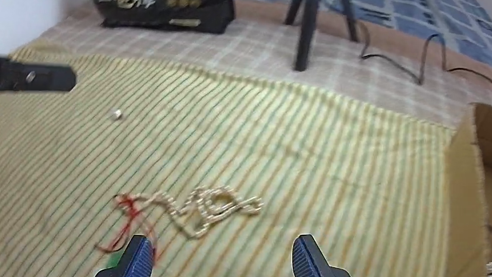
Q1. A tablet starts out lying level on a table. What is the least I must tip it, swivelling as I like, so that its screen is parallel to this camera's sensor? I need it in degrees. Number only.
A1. 46

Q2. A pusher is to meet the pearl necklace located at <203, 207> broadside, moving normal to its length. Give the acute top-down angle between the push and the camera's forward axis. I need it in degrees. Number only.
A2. 8

